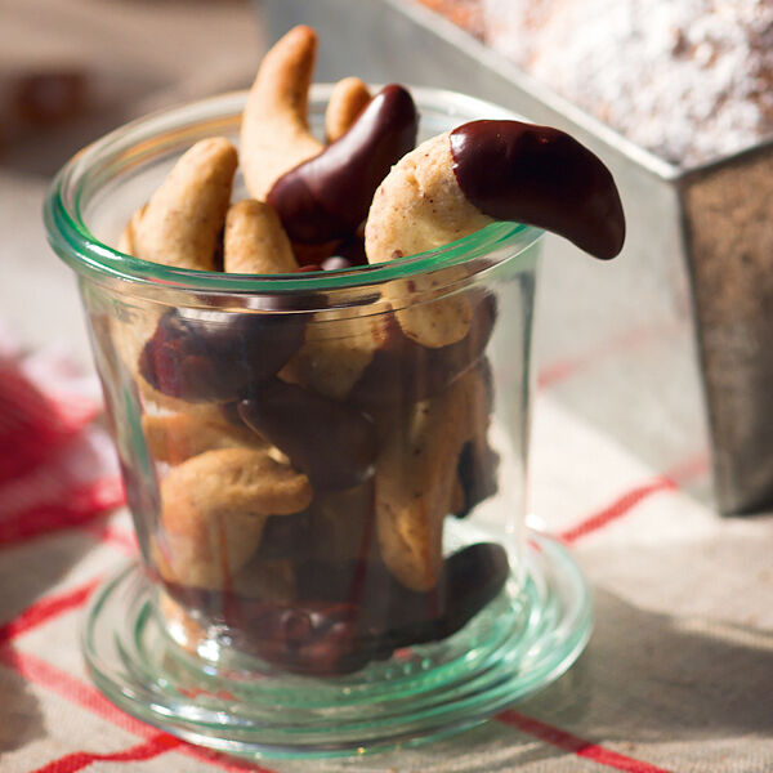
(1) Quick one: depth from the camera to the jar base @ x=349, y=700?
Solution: 32.0 centimeters
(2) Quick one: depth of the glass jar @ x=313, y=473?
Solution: 29.8 centimeters
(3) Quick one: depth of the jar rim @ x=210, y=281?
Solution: 28.4 centimeters
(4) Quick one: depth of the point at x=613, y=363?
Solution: 43.0 centimeters
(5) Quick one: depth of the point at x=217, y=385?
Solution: 29.3 centimeters
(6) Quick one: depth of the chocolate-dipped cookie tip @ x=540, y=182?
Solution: 27.7 centimeters
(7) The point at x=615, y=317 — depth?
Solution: 42.1 centimeters
